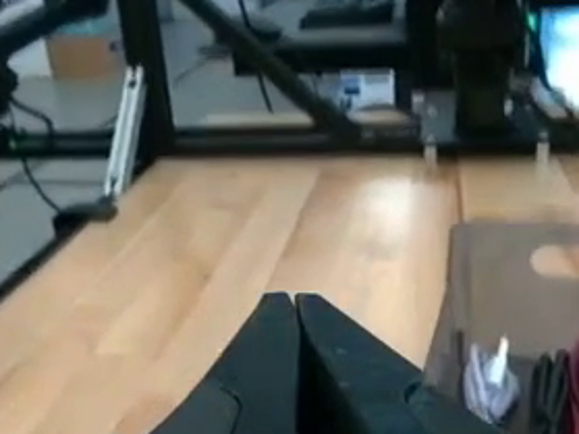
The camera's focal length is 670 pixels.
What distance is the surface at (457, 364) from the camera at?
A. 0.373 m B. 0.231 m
A.
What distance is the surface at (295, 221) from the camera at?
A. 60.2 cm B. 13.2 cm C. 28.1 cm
A.
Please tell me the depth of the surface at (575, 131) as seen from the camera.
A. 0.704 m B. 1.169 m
A.
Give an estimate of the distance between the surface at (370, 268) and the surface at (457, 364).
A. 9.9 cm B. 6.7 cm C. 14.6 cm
C.
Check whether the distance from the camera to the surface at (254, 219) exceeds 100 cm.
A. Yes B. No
B.
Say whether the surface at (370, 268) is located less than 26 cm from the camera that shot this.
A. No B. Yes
A.
